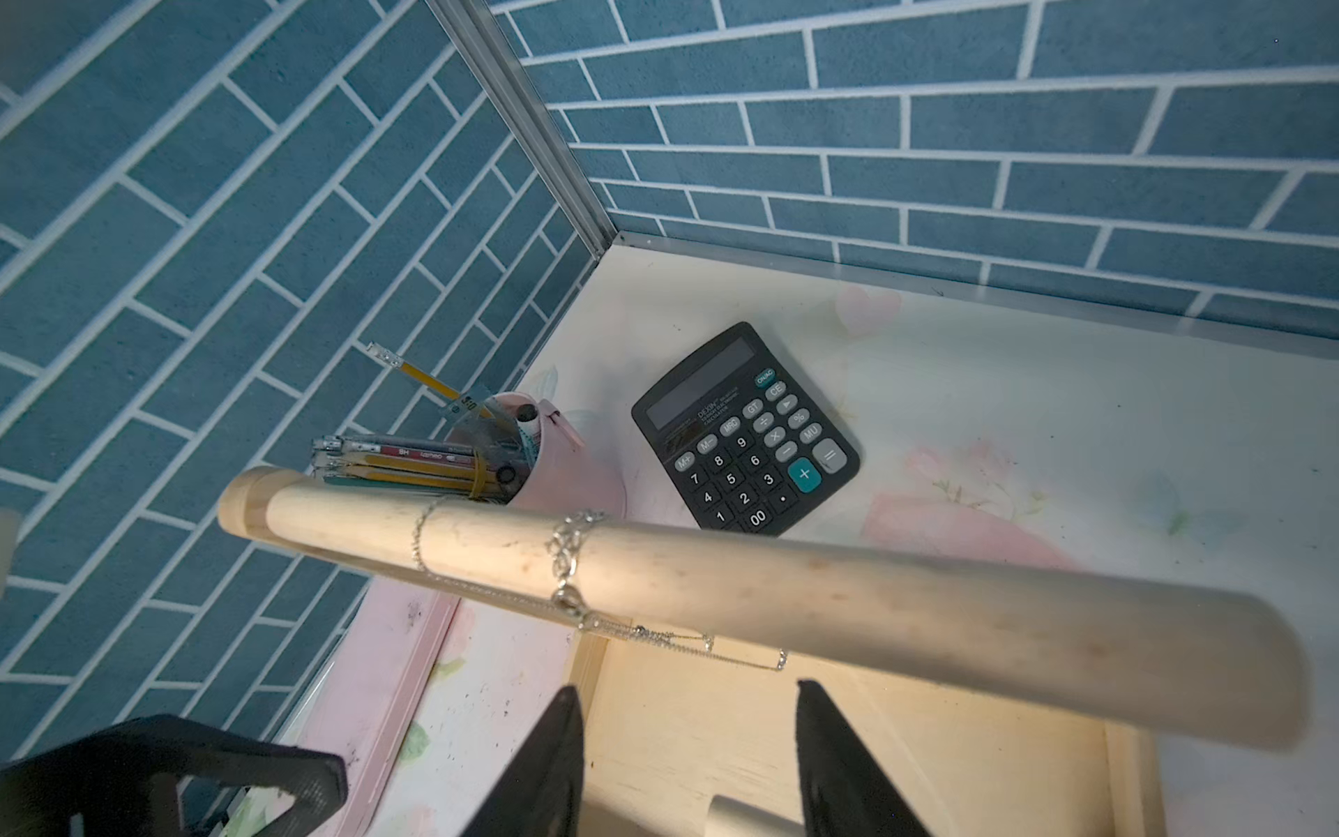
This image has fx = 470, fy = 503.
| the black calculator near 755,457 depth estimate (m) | 0.347 |
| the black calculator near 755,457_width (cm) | 11.8 |
